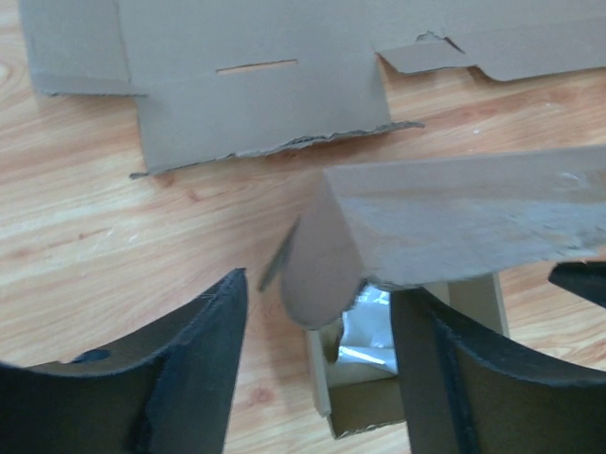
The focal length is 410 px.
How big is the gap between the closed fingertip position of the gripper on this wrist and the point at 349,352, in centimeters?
14.1

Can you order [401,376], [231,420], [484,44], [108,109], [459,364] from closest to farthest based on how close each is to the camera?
[459,364] → [401,376] → [231,420] → [108,109] → [484,44]

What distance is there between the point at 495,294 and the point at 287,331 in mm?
135

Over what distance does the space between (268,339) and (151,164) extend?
143 mm

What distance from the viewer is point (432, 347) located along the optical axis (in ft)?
0.300

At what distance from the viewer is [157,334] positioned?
0.089 meters

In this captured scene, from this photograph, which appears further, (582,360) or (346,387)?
(582,360)

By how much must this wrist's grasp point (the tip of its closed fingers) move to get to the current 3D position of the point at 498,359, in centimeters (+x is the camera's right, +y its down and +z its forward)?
(3.0, 0.5, -7.7)

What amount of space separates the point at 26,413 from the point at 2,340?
0.274 metres

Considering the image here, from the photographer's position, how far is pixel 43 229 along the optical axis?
27.3 centimetres

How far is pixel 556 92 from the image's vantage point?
0.324 meters

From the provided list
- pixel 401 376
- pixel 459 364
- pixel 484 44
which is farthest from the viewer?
pixel 484 44

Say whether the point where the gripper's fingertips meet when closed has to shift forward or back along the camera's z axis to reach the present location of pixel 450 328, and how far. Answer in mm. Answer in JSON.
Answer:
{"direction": "back", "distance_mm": 58}

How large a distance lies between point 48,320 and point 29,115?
0.451ft

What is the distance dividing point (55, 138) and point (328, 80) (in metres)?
0.193

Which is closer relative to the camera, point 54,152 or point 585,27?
point 54,152

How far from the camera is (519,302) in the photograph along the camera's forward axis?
29.4cm

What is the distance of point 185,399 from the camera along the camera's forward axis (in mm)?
82

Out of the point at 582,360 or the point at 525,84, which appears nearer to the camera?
the point at 582,360

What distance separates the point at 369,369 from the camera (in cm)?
27.6

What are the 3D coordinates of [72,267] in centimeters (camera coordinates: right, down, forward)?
(-14.9, 2.6, 27.1)

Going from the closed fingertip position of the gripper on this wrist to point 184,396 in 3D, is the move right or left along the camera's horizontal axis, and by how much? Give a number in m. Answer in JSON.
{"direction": "left", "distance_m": 0.029}

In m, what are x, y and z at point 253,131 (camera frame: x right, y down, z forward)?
(-0.035, -0.067, 0.293)

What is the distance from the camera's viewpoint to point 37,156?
0.916 ft

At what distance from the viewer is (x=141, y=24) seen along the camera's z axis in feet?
0.977

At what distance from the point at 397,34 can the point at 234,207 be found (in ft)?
0.605

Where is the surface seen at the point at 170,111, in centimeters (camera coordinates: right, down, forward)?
(-9.2, -8.1, 29.0)
